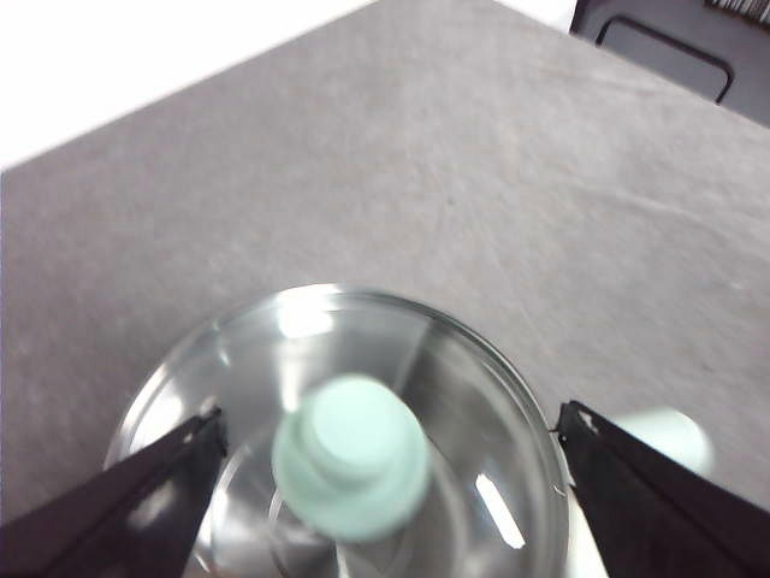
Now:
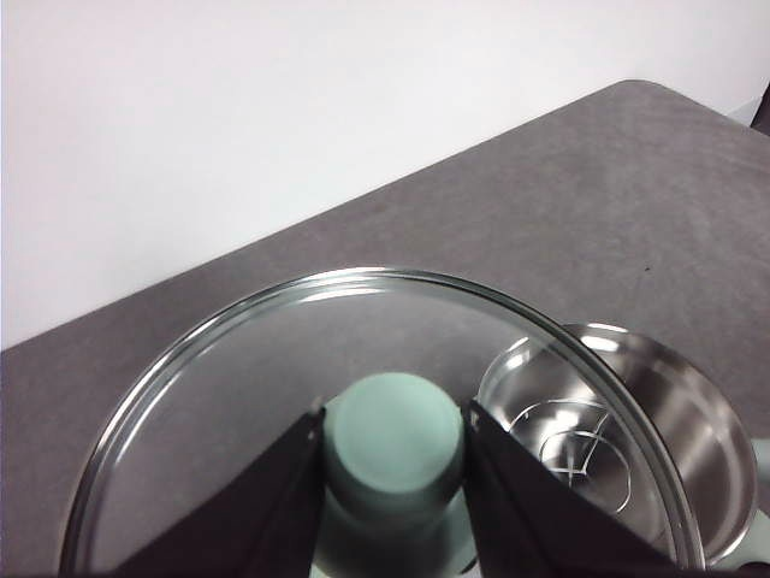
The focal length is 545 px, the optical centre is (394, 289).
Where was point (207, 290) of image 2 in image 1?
out of view
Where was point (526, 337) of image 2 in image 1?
moved
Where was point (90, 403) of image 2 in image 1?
out of view
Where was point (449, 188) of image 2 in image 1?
[201, 120]
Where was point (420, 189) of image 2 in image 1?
[160, 124]
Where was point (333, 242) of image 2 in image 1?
[23, 210]
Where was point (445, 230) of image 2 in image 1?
[194, 177]
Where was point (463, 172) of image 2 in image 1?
[222, 98]
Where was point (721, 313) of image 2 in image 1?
[533, 245]
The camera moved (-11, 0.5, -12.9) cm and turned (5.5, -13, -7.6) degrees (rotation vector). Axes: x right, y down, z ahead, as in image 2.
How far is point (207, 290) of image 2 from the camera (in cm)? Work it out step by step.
Match in image 1: out of view, so can't triangulate
Depth ≈ 56.7 cm
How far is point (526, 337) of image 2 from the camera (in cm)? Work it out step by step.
Match in image 1: it moved, so can't triangulate
Depth ≈ 17.2 cm
